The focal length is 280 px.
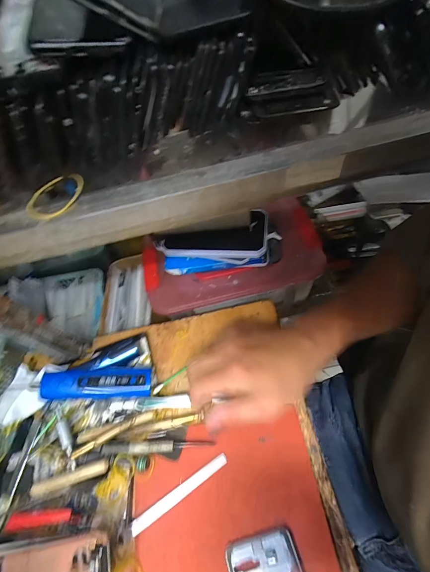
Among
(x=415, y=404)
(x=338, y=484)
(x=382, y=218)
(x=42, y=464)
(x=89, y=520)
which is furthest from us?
(x=382, y=218)

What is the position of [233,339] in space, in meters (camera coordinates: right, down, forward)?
(0.018, 0.053, 0.277)

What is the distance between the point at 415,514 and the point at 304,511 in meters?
0.124

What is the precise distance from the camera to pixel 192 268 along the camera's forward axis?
47.0 centimetres

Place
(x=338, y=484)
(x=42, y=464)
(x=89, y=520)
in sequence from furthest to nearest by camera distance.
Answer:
(x=338, y=484) > (x=42, y=464) > (x=89, y=520)

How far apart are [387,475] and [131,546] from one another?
1.008 ft

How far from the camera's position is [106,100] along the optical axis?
210 mm

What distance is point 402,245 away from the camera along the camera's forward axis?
0.337 m

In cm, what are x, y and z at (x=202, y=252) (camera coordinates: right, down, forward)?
(-2.1, -5.5, 45.4)

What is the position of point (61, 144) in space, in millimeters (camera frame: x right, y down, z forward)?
(-129, -120, 237)

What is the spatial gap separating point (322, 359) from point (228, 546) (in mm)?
211

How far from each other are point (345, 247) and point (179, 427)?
0.469 metres

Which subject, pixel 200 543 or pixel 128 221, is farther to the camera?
pixel 200 543

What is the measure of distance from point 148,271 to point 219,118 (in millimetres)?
320

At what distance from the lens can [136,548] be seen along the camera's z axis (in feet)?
0.953

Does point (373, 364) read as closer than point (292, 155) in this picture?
No

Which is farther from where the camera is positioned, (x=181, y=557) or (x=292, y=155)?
(x=181, y=557)

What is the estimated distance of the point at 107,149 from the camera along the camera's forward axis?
0.240 meters

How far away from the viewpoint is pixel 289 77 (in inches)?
8.86

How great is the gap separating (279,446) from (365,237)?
17.99 inches

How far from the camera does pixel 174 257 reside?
1.540ft

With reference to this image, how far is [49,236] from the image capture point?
0.793 ft

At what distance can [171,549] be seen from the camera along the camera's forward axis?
11.23 inches
